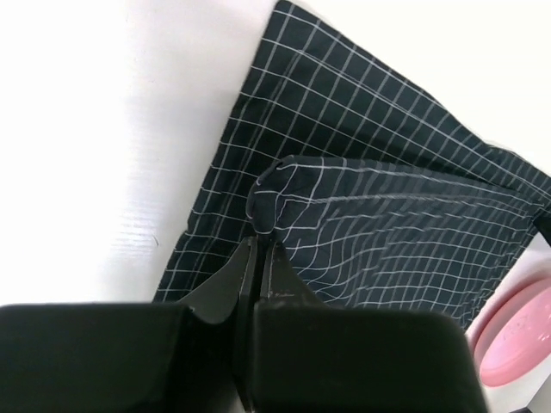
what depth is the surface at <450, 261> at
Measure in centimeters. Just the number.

35.7

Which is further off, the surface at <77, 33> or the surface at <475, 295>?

surface at <475, 295>

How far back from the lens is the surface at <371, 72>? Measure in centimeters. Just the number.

22.7

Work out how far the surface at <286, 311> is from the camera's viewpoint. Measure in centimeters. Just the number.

3.4

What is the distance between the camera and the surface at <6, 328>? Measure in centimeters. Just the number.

3.3

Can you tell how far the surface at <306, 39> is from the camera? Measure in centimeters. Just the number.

20.0

